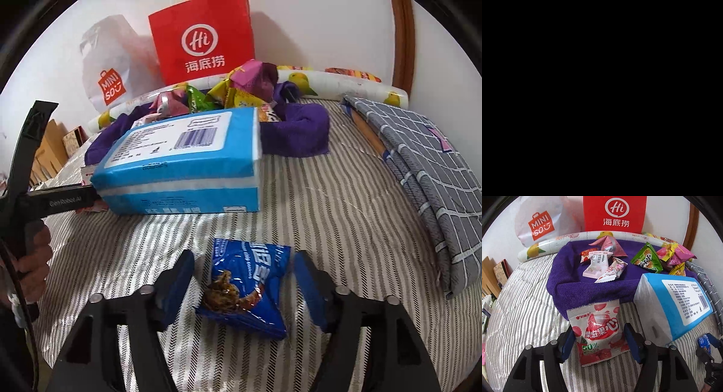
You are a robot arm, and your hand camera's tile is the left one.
**Question:** For this image, determine the depth of the spot at pixel x=325, y=57. Answer in inches. No need to be exact.
**Answer:** 15 in

**Question:** Any idea how far the blue snack packet near x=244, y=283 is from the spot at pixel x=124, y=110, in inches? No need to be exact.
**Answer:** 19 in

**Question:** Estimate the distance between the camera and the blue snack packet near x=244, y=283. Answer in inches. No need to be exact.
**Answer:** 4 in

**Question:** distance from camera to the towel near x=298, y=133, in inches? No need to be exact.
**Answer:** 7 in

**Question:** What depth does the camera see the spot at pixel x=216, y=241 at, in inches? No need to be exact.
**Answer:** 5 in

**Question:** What's the z-distance of the blue tissue pack near x=184, y=163 from the camera, in inches? No need to be exact.
**Answer:** 5 in

